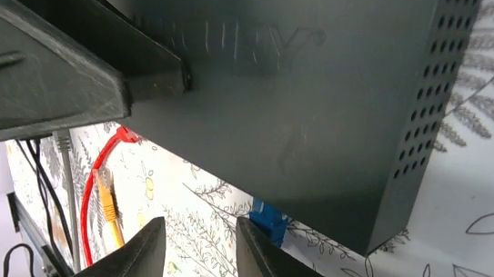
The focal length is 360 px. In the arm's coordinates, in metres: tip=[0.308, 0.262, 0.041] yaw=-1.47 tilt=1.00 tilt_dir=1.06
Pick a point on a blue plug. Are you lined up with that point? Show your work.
Blue plug: at (267, 225)
Where the gripper would land if it went straight down: (248, 207)
Error right in the image ≈ 0.025 m
Error up in the image ≈ 0.006 m, after correcting for the viewing angle (in raw pixels, the point is below the landing spot)
Image right, in the arm's axes = (cos(yaw), sin(yaw)) = (cos(-1.47), sin(-1.47)) = (0.101, -0.995)
Image up, in the arm's axes = (-sin(yaw), cos(yaw)) = (0.995, 0.101)
Move = error right × image right + error up × image up = 0.025 × (0.101, -0.995) + 0.006 × (0.995, 0.101) = (0.008, -0.024) m
New position = tip + move = (0.308, 0.262) + (0.008, -0.024) = (0.316, 0.238) m
Length of the move = √(0.008² + (-0.024)²) = 0.025 m
Lined up (within 0.02 m)? 0.025 ≥ 0.02, so no
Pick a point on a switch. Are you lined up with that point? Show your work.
Switch: at (295, 93)
Where the gripper would land if it went straight down: (248, 207)
Error right in the image ≈ 0.041 m
Error up in the image ≈ 0.058 m
Image right, in the arm's axes = (cos(yaw), sin(yaw)) = (cos(-1.47), sin(-1.47)) = (0.101, -0.995)
Image up, in the arm's axes = (-sin(yaw), cos(yaw)) = (0.995, 0.101)
Move = error right × image right + error up × image up = 0.041 × (0.101, -0.995) + 0.058 × (0.995, 0.101) = (0.062, -0.035) m
New position = tip + move = (0.308, 0.262) + (0.062, -0.035) = (0.370, 0.227) m
Length of the move = √(0.062² + (-0.035)²) = 0.071 m
Lined up (within 0.02 m)? 0.071 ≥ 0.02, so no
